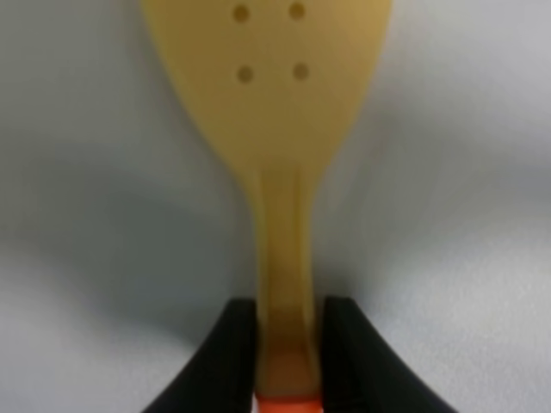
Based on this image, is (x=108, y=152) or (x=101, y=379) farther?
(x=108, y=152)

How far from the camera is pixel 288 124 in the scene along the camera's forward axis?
0.10m

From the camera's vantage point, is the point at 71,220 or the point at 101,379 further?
the point at 71,220

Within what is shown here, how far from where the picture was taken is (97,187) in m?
0.11

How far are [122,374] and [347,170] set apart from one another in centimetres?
5.9

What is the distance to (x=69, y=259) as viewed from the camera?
0.375ft

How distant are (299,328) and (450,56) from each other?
0.06 metres

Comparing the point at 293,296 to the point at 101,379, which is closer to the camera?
the point at 101,379

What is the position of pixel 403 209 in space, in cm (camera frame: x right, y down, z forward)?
(2.7, 0.1, 11.4)

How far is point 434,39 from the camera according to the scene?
0.10m

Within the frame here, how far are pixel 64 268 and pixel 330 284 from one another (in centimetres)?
5.8

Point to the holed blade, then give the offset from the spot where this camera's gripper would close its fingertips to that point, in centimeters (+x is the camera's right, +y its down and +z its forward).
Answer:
[266,70], offset (-0.4, -5.5, -2.3)

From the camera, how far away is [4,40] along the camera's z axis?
101mm

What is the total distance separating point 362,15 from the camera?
0.10m

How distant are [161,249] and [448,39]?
73mm

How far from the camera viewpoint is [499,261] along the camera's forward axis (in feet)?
0.39

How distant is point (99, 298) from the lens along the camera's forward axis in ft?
0.39

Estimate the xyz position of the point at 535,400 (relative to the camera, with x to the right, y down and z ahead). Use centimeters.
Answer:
(3.9, 2.9, 7.9)
